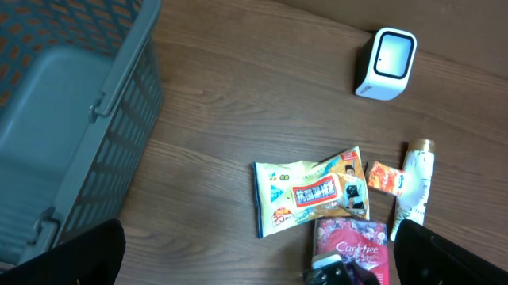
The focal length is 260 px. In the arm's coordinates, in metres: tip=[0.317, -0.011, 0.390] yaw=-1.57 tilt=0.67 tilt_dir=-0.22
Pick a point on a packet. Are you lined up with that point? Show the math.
Packet: at (307, 190)
Spot straight below the gripper: (218, 202)
Gap right in the image ≈ 0.160 m
Gap up in the image ≈ 0.023 m
Image right, in the arm's axes = (cos(yaw), sin(yaw)) = (cos(-1.57), sin(-1.57)) = (0.001, -1.000)
Image up, in the arm's axes = (-sin(yaw), cos(yaw)) = (1.000, 0.001)
Move = gap right × image right + gap up × image up = 0.160 × (0.001, -1.000) + 0.023 × (1.000, 0.001) = (0.023, -0.160) m
Goal = tip + move = (0.317, -0.011) + (0.023, -0.160) = (0.340, -0.171) m
Distance to move = √(0.023² + (-0.160)²) = 0.162 m
Lined up (within 0.02 m)? 0.162 ≥ 0.02, so no
